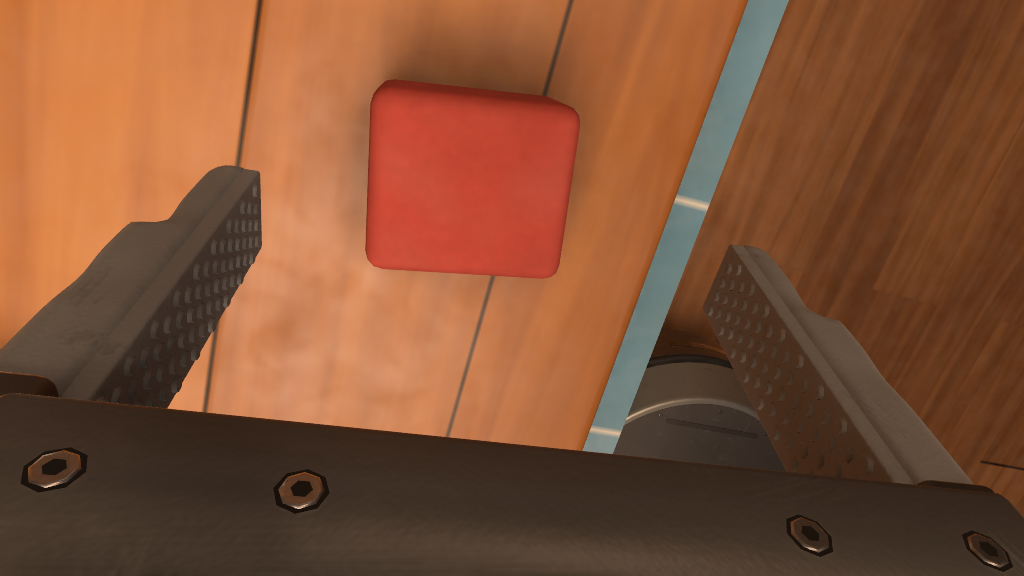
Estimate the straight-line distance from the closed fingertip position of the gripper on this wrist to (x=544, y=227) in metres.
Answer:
0.133

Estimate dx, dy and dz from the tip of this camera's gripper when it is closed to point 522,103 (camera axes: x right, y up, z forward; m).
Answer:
(0.007, 0.067, 0.114)

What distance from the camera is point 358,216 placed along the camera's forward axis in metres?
0.330

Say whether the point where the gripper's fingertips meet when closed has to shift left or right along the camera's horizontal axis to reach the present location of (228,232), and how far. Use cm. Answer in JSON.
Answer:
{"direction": "left", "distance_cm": 5.2}

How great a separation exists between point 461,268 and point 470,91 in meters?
0.079

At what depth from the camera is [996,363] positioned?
151.6cm

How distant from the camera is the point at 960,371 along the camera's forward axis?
1.510m

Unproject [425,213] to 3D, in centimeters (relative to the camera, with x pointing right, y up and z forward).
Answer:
(-3.7, 3.2, 27.3)

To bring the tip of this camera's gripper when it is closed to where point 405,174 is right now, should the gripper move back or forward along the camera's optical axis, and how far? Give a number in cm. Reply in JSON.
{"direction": "forward", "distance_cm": 11.4}

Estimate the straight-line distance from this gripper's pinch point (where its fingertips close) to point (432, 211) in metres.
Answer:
0.127

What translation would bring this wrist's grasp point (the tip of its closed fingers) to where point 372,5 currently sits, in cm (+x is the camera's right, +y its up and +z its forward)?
(-6.2, 12.2, 14.3)

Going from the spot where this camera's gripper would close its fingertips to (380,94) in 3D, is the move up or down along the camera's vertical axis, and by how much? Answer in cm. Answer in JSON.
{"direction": "up", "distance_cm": 6.8}

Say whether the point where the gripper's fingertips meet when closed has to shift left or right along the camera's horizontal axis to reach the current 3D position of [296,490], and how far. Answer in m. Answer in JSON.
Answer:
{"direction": "left", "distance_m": 0.016}

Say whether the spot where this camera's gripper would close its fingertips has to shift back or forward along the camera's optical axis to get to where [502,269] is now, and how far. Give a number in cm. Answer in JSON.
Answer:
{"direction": "forward", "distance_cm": 13.6}

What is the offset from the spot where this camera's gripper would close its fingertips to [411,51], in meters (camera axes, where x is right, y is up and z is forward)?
(-0.046, 0.104, 0.152)

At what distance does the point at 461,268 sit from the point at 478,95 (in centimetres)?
7.5

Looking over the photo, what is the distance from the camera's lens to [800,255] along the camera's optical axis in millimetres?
1334

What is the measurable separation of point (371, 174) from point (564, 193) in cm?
8.4

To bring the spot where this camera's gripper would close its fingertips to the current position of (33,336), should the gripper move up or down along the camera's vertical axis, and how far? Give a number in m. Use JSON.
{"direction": "down", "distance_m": 0.017}

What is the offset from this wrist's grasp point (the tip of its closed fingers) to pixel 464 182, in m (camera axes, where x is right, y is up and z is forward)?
(-0.017, 0.035, 0.118)
